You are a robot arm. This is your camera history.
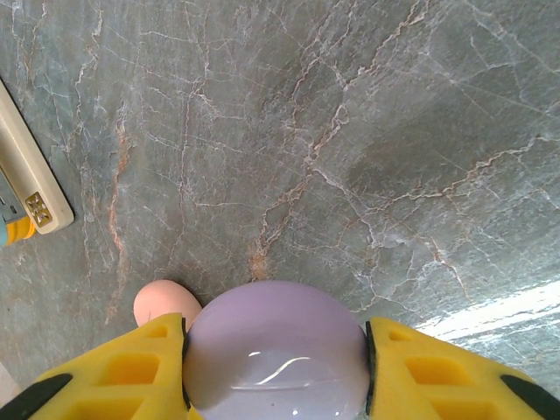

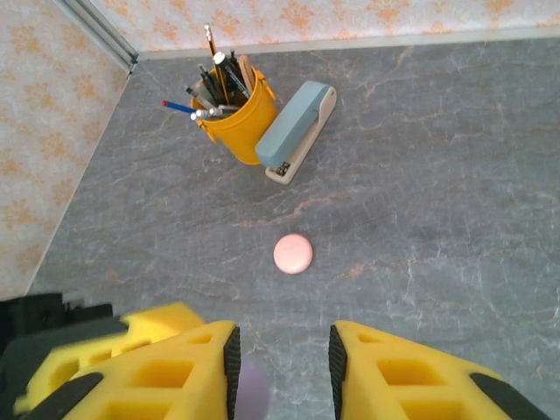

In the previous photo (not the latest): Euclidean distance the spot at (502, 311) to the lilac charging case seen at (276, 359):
95 mm
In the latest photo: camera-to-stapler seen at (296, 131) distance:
450 mm
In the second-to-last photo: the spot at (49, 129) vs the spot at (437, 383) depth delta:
153 mm
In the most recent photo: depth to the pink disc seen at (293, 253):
420 mm
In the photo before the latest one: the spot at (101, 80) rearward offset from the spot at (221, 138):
25 mm
